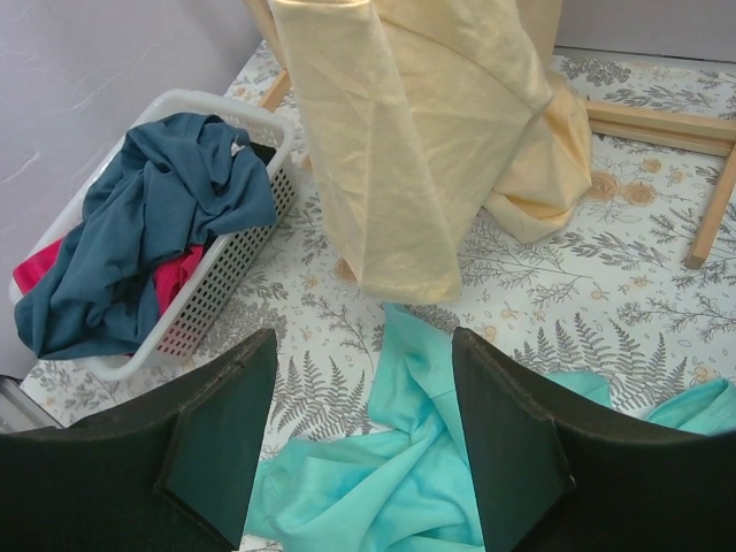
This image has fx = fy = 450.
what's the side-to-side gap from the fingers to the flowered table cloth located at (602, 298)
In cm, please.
About 22.9 cm to the right.
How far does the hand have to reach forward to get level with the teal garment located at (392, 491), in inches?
Estimated 1.0 in.
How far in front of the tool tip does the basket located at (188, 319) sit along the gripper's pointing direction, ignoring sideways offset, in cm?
The basket located at (188, 319) is 20.8 cm ahead.
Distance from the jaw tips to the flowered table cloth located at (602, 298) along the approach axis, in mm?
It's 189 mm.
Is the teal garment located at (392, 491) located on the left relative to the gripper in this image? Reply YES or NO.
NO
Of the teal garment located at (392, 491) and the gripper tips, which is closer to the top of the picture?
The gripper tips are nearer the top of the picture than the teal garment located at (392, 491).
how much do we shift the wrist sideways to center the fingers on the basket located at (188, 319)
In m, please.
Should be 0.200 m to the left.
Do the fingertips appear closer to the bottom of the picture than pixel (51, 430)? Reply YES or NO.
NO.
